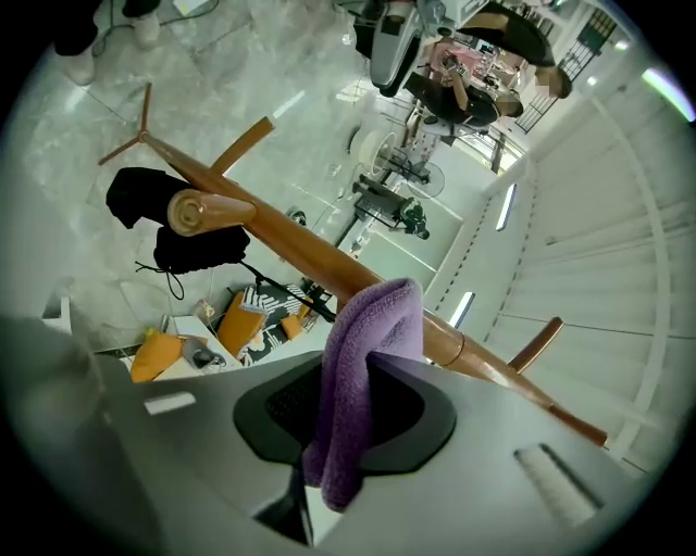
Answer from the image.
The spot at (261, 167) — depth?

105.8 centimeters.

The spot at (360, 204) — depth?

335.4 centimeters.

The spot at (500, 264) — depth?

209.2 centimeters.

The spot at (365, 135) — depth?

166.0 centimeters.

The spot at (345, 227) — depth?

368.6 centimeters.

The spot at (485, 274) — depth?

237.9 centimeters.

